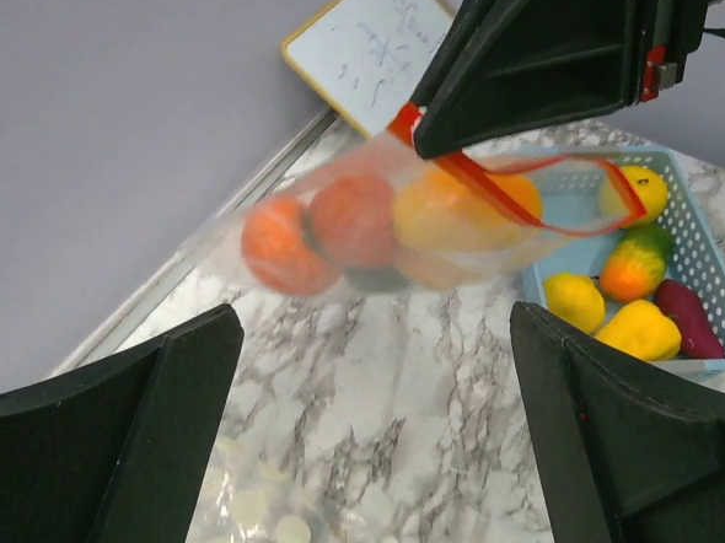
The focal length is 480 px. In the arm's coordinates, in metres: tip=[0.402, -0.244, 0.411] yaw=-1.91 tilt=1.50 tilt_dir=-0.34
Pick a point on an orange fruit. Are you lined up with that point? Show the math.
Orange fruit: at (440, 216)
Where the gripper would land, going straight down: (397, 510)
Offset right in the image ≈ 0.026 m
Offset up in the image ≈ 0.065 m
Image right, in the arm's axes = (cos(yaw), sin(yaw)) = (cos(-1.91), sin(-1.91)) = (-0.333, -0.943)
Image up, in the arm's axes = (-sin(yaw), cos(yaw)) = (0.943, -0.333)
Move = offset right × image right + offset up × image up = 0.026 × (-0.333, -0.943) + 0.065 × (0.943, -0.333) = (0.053, -0.046) m
Target = tip + move = (0.402, -0.244) + (0.053, -0.046) = (0.455, -0.290) m
Distance to move = √(0.053² + (-0.046)²) = 0.070 m
Lined up (within 0.02 m)? 0.070 ≥ 0.02, so no
